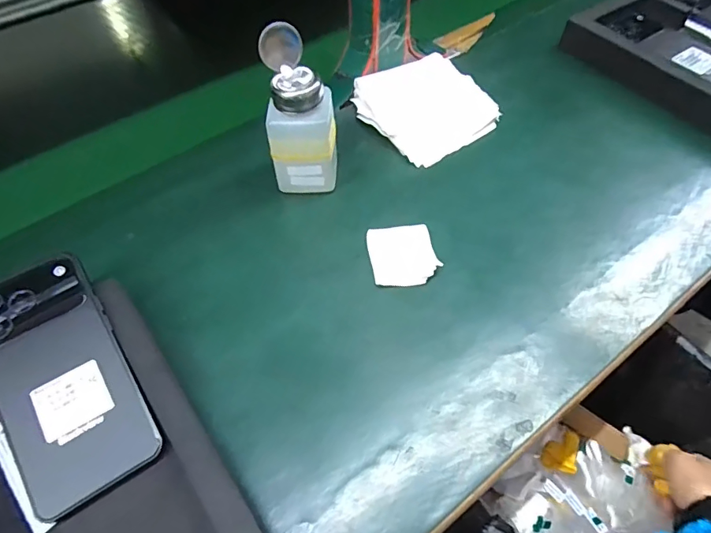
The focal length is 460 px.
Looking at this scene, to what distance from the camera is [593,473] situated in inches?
20.92

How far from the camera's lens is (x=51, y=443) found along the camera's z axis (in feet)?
0.89

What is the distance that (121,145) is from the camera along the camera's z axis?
0.49m

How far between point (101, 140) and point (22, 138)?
49.2cm

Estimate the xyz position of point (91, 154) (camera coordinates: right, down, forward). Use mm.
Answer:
(-270, -115, 468)

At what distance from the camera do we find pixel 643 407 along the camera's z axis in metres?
0.53

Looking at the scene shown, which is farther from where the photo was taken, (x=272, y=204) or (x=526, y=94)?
(x=526, y=94)

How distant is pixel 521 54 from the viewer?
0.52 metres

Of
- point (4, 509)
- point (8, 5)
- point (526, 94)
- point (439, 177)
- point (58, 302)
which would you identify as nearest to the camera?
point (4, 509)

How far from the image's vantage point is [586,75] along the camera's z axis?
0.49 m

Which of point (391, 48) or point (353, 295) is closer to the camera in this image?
point (353, 295)

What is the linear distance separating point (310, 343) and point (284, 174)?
14.9 cm

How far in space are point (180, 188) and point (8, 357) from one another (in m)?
0.19

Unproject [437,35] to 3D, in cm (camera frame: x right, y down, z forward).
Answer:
(9.6, -27.3, 54.0)

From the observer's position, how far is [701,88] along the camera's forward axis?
17.23 inches

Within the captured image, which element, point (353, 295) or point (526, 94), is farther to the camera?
point (526, 94)

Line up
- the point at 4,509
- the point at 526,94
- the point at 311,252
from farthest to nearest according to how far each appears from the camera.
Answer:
the point at 526,94, the point at 311,252, the point at 4,509

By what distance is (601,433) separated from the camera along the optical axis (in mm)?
563

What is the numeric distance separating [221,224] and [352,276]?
5.13 inches

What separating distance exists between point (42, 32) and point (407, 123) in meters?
0.64

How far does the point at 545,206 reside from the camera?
1.305 feet

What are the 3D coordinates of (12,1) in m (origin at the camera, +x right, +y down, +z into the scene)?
(-0.485, -0.374, 0.647)

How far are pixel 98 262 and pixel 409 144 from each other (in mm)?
289
